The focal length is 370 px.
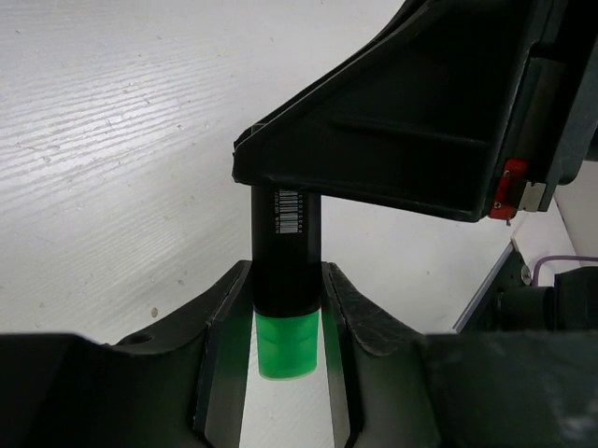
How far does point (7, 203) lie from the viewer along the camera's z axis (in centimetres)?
19.0

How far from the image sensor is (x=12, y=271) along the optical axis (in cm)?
18.8

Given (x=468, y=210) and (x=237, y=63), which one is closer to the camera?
(x=468, y=210)

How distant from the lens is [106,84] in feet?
0.748

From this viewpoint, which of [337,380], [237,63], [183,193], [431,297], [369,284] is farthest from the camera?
[431,297]

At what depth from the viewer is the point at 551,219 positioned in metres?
0.624

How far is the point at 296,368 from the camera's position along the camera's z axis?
0.475ft

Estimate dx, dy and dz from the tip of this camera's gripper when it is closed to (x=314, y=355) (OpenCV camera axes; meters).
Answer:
(0.011, 0.036, 0.001)

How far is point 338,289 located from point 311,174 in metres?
0.039

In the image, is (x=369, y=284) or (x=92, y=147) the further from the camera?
(x=369, y=284)

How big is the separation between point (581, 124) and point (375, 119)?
5.9cm

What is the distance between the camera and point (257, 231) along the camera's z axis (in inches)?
5.35

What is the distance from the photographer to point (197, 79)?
26.6 centimetres

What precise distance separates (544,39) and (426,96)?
0.110ft

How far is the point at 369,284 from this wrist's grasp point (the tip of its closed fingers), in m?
0.209

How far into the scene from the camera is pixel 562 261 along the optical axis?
24.54 inches

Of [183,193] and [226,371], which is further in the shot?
[183,193]

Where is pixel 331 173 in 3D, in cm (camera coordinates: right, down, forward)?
(1.0, -1.9, 12.1)

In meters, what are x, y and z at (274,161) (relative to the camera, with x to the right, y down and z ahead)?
(-0.009, -0.023, 0.121)

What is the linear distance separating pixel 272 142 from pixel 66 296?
15.9 centimetres

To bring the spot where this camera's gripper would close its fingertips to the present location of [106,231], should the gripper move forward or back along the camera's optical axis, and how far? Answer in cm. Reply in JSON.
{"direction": "forward", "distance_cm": 6.7}

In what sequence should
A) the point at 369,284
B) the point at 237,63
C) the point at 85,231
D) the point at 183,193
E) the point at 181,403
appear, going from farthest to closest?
the point at 369,284 > the point at 237,63 > the point at 183,193 > the point at 85,231 > the point at 181,403

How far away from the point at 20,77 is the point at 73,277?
11.6 centimetres

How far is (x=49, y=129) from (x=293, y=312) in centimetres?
18.0

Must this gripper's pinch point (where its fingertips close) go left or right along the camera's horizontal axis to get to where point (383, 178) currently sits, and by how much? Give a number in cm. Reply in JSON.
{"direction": "right", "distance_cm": 3.3}

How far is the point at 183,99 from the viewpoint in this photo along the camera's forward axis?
25.8 cm

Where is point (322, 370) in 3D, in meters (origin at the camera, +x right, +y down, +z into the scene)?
(0.017, 0.115, 0.297)
